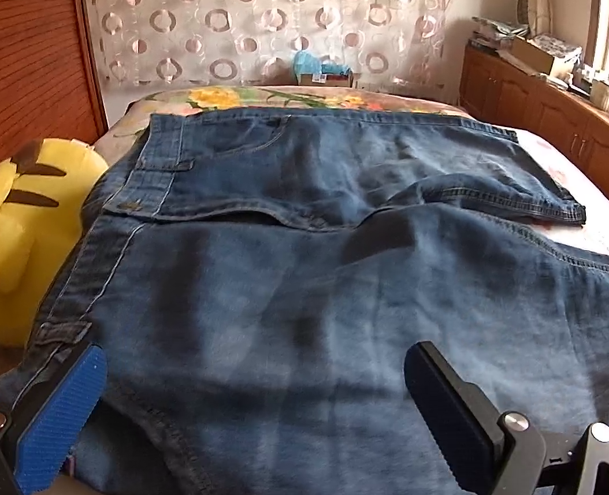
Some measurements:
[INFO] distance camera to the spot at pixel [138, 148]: 361 mm
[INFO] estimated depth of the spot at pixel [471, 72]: 1919 mm
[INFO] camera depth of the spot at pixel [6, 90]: 546 mm
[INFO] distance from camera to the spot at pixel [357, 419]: 153 mm
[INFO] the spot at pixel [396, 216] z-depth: 229 mm
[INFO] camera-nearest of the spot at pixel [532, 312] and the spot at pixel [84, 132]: The spot at pixel [532, 312]
